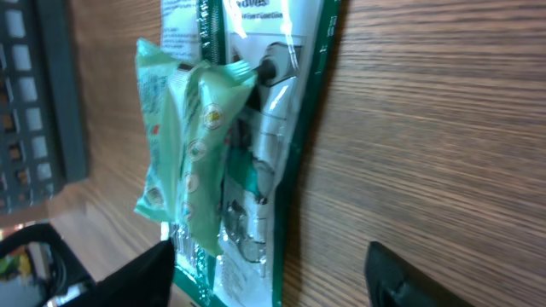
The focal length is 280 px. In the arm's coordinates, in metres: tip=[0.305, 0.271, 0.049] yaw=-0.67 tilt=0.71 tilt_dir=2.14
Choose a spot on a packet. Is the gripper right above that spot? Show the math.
Packet: at (192, 99)
Spot straight below the gripper: (345, 202)
Offset right in the picture ≈ -0.065 m
Offset up in the picture ≈ 0.051 m
Picture right, in the arm's axes = (cos(yaw), sin(yaw)) = (cos(-0.67), sin(-0.67)) = (0.784, -0.621)
Picture up, in the arm's axes = (-sin(yaw), cos(yaw)) = (0.621, 0.784)
Move = offset right × picture right + offset up × picture up = -0.065 × (0.784, -0.621) + 0.051 × (0.621, 0.784) = (-0.019, 0.080) m
Target = tip + move = (0.305, 0.271) + (-0.019, 0.080) = (0.286, 0.351) m
Distance to move = √((-0.019)² + 0.080²) = 0.082 m
Lined up (within 0.02 m)? 0.082 ≥ 0.02, so no
